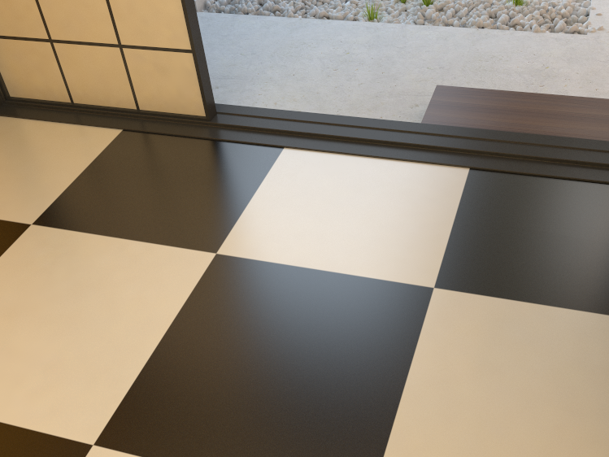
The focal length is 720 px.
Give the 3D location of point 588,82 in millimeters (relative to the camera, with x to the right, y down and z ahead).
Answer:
(1197, -614, 3026)

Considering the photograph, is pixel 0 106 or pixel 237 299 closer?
pixel 237 299

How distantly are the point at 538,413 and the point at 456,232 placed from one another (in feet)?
2.23

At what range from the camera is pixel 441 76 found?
319 cm

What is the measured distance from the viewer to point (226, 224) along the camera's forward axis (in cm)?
228

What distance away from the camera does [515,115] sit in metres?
2.69

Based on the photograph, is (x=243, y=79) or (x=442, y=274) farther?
(x=243, y=79)

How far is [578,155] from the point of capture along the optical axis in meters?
2.36

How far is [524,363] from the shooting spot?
1.73 meters

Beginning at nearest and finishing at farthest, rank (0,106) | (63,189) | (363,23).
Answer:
1. (63,189)
2. (0,106)
3. (363,23)

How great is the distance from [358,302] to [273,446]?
499 mm

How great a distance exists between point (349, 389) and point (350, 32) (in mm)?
2342

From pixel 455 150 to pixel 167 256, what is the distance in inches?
40.7

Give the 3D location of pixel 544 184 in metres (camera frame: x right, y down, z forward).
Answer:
(0.77, -0.14, 2.28)

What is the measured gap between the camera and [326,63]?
338cm

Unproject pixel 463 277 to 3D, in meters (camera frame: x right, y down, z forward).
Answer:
(0.44, 0.14, 1.99)

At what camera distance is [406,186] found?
2.35 metres

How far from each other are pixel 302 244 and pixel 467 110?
3.24ft

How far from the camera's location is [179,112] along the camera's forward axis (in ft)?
9.19

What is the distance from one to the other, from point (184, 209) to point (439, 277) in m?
0.88

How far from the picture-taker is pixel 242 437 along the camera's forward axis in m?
1.64

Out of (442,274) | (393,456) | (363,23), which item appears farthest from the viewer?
(363,23)

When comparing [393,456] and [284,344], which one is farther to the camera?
[284,344]
